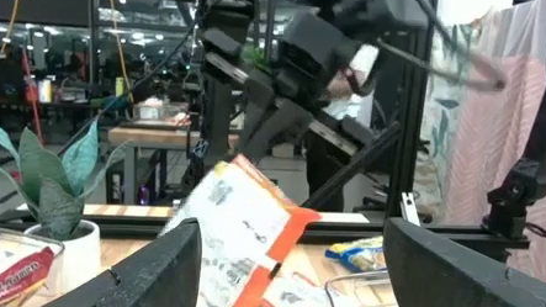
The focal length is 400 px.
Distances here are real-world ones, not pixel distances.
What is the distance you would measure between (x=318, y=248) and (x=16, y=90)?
164.59 inches

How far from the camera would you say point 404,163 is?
798 mm

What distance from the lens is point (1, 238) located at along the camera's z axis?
0.471 metres

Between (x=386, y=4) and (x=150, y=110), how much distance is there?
238.2cm

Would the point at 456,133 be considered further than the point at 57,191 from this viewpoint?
Yes

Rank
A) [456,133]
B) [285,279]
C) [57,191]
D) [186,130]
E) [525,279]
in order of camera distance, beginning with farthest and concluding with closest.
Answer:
1. [456,133]
2. [186,130]
3. [285,279]
4. [57,191]
5. [525,279]

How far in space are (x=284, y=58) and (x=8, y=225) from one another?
636 mm

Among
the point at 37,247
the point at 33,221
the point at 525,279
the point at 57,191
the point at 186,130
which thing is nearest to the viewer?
the point at 525,279

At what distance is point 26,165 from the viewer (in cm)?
47.0

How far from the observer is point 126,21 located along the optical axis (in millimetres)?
3902

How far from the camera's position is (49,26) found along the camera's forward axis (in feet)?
12.659

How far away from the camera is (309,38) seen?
342 millimetres

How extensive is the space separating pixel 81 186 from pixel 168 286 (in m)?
0.493

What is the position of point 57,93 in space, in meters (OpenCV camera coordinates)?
(-2.156, -0.601, 3.897)

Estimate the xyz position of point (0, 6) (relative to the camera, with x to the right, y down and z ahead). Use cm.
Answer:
(-265.6, -142.8, 379.0)

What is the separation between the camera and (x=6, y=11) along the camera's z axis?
3.802m

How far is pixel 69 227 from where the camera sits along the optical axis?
52.9cm

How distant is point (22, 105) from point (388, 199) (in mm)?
4200

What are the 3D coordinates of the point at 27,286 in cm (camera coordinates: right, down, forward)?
(-23.6, 12.8, 36.7)

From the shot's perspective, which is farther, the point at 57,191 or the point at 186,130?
the point at 186,130

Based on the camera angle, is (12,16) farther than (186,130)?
Yes

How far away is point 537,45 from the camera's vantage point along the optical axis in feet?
8.469

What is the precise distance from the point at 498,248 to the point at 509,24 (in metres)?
2.604
